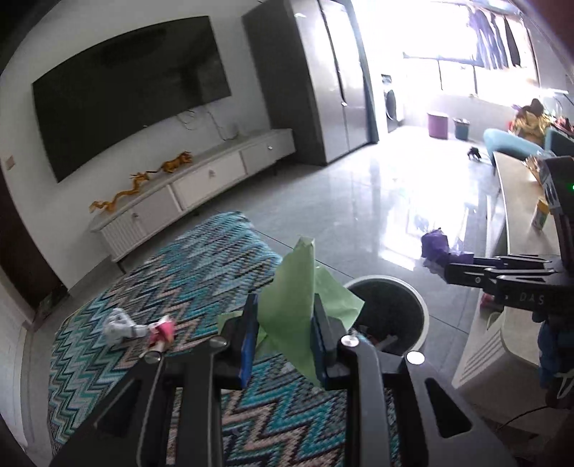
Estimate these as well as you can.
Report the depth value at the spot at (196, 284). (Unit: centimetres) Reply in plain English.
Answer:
The spot at (196, 284) appears at a camera distance of 33.5 centimetres.
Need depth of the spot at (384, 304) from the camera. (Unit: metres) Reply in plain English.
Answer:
Along the camera's viewing axis, the spot at (384, 304) is 0.530 metres out.
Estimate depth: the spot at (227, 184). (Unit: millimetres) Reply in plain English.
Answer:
Looking through the camera, the spot at (227, 184) is about 1626 millimetres away.
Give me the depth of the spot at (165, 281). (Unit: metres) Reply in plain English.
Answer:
The spot at (165, 281) is at a depth of 0.356 metres.
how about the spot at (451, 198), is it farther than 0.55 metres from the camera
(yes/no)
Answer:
Yes.
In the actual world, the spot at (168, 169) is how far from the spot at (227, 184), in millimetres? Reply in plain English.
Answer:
The 3D distance between the spot at (168, 169) and the spot at (227, 184) comes to 478 millimetres.
